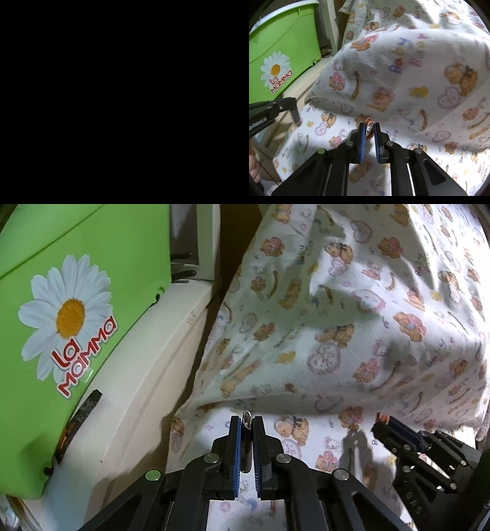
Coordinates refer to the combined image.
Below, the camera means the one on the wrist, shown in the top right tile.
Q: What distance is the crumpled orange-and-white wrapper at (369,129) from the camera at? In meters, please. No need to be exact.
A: 0.11
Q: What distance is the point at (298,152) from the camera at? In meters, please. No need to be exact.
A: 0.12
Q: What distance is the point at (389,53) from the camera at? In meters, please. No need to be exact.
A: 0.06
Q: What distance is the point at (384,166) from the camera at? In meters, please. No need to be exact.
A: 0.11
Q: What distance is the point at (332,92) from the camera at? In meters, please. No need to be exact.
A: 0.12
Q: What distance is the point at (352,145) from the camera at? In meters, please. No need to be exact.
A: 0.07
